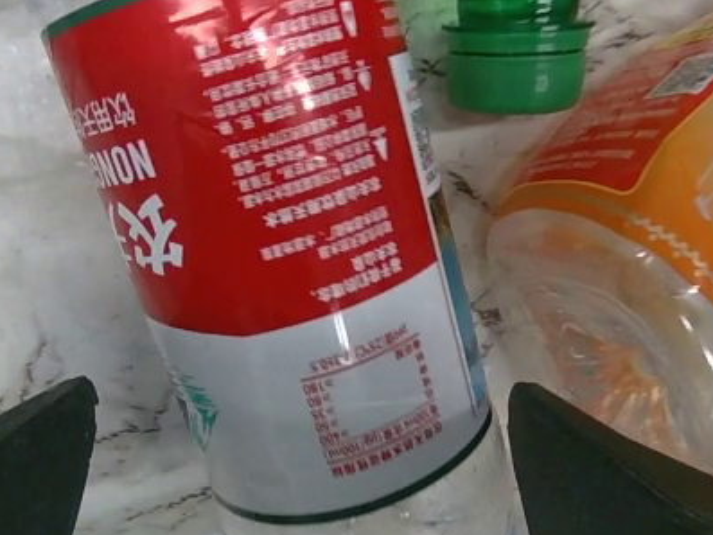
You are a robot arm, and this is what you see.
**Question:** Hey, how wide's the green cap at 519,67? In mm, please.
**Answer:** approximately 18mm

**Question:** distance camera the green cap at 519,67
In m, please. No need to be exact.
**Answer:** approximately 0.15m

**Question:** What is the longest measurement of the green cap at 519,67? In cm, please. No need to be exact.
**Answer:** approximately 3cm

